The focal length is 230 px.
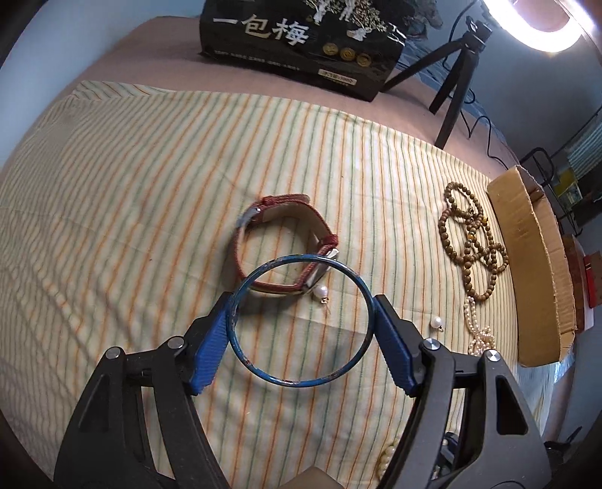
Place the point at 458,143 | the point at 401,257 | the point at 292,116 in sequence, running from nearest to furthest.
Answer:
1. the point at 401,257
2. the point at 292,116
3. the point at 458,143

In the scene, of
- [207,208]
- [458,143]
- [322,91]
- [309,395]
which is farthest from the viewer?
[458,143]

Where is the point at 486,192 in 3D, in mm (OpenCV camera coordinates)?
(265, -65, 249)

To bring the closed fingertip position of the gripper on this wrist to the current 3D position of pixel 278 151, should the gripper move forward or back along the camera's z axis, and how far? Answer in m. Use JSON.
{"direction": "forward", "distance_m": 0.040}

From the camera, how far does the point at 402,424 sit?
109 mm

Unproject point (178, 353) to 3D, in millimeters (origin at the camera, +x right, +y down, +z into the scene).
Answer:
(-43, 40, 65)

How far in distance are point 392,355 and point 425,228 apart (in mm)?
133

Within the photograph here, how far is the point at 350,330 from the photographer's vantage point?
0.130 metres

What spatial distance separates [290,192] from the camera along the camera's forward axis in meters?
0.157

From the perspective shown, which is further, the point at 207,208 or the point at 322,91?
the point at 322,91

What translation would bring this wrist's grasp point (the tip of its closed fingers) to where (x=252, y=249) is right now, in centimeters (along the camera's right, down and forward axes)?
(-2.9, -2.8, 0.4)

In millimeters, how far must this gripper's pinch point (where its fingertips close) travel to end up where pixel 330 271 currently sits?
26

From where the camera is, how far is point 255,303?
0.123 meters

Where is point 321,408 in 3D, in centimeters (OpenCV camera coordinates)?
(1.2, 9.8, 10.7)

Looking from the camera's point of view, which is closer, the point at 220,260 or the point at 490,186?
the point at 220,260

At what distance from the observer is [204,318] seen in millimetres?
88

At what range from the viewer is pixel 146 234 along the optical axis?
11.9cm

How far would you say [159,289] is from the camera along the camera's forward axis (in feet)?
0.361

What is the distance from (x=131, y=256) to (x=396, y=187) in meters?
0.208

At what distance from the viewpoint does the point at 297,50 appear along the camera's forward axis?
0.196 meters

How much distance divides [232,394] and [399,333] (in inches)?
3.55

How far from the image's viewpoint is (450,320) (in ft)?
0.495

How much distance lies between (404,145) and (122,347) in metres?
0.296

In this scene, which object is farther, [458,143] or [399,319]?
[458,143]

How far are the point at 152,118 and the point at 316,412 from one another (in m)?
0.251

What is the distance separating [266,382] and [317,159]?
16.0 centimetres

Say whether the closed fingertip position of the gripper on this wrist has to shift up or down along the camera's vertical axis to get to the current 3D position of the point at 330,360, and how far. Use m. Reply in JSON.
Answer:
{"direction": "down", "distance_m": 0.036}
